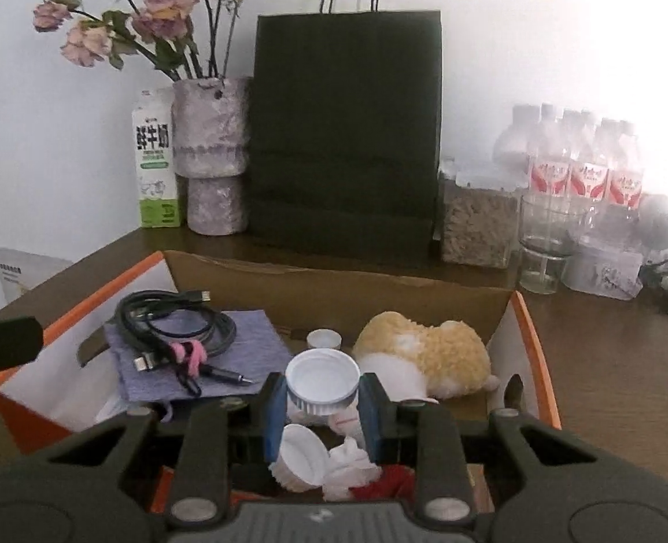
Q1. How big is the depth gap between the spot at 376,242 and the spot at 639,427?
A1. 29.9 cm

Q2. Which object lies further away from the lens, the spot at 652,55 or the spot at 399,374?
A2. The spot at 652,55

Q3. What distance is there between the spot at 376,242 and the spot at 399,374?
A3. 32.2 cm

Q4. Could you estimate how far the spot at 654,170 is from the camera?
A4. 52.1 cm

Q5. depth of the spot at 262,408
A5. 10.4 cm

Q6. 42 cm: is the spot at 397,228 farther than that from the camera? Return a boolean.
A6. True

